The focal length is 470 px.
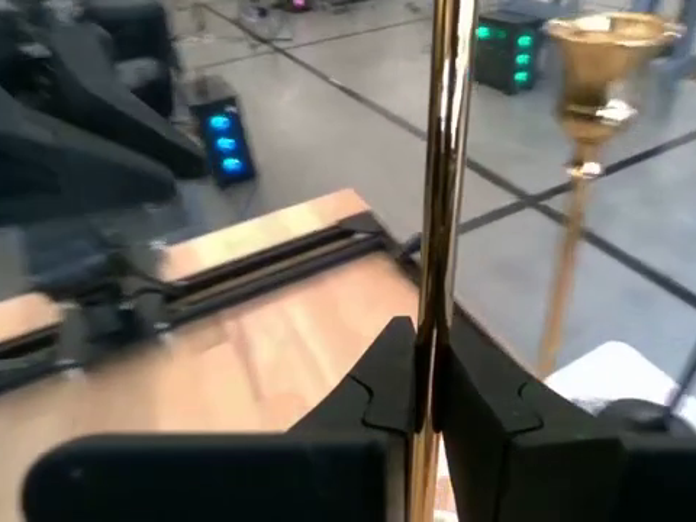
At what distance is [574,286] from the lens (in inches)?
68.68

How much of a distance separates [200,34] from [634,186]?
5.12 m

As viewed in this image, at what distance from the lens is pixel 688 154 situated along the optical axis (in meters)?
2.42

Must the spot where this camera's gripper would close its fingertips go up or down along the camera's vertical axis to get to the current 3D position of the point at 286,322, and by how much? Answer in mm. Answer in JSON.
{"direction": "down", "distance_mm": 59}

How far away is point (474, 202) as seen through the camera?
2.31 meters

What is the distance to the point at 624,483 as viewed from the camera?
0.04 meters

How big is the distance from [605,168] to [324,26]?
4104 millimetres

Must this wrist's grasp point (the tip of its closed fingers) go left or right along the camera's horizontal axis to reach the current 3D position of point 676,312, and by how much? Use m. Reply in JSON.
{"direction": "right", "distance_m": 1.144}

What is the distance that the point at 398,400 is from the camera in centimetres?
6.7

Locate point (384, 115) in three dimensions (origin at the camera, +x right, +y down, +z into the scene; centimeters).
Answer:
(26.5, -102.1, 327.8)

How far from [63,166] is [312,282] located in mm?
495

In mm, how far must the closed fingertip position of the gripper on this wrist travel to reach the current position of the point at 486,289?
1790

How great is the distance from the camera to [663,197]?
2142mm

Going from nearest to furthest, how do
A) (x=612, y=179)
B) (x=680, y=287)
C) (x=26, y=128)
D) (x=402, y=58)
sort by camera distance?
(x=26, y=128)
(x=680, y=287)
(x=612, y=179)
(x=402, y=58)

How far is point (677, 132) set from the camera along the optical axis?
8.549 feet

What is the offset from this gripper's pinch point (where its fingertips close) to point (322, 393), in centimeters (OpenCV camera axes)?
(-4.5, 12.4, 39.9)

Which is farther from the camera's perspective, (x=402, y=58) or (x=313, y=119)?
(x=402, y=58)

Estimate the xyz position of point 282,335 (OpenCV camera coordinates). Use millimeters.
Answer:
(-79, 91, 581)

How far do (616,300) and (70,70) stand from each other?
184.6 centimetres

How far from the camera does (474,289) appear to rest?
1.82 metres

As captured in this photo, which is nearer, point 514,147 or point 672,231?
point 672,231

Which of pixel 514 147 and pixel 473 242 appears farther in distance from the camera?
pixel 514 147

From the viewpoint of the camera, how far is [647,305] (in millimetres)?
1611

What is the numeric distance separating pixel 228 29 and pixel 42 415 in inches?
232.82

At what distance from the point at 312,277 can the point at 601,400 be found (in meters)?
0.43

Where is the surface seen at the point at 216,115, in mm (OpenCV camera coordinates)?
(-670, -752, 2474)

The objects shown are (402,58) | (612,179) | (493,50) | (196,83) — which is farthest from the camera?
(402,58)
